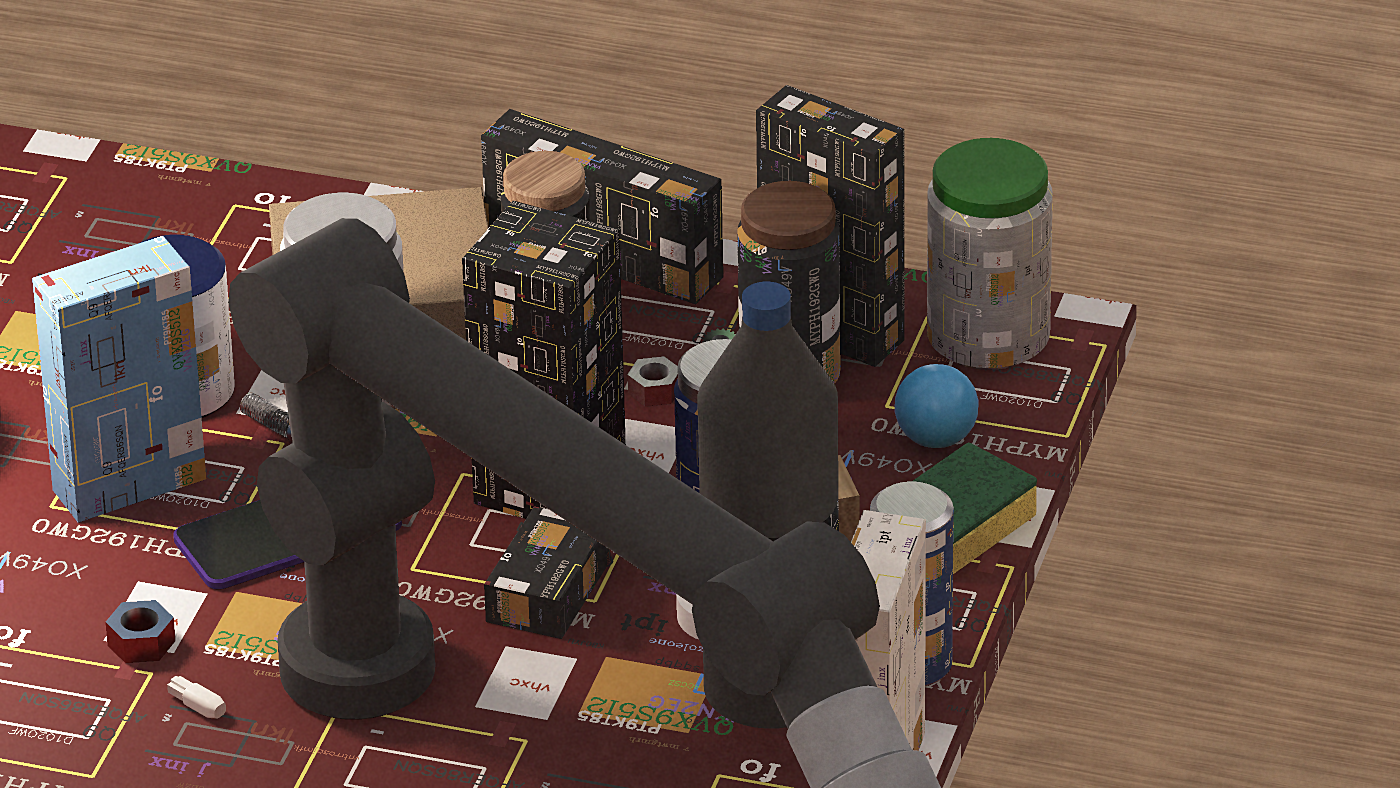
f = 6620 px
Say the depth of the nut located at [653, 381].
Options: 4.51 m | 7.96 m
-> 4.51 m
Work out how far the box located at [860, 198] is from the camera's viewpoint.
Options: 0.92 m | 2.64 m | 4.47 m | 1.56 m
-> 4.47 m
Could you work out the distance between the box located at [860, 198] and the jar located at [989, 254]?
Options: 0.10 m | 0.03 m | 0.17 m | 0.05 m
-> 0.10 m
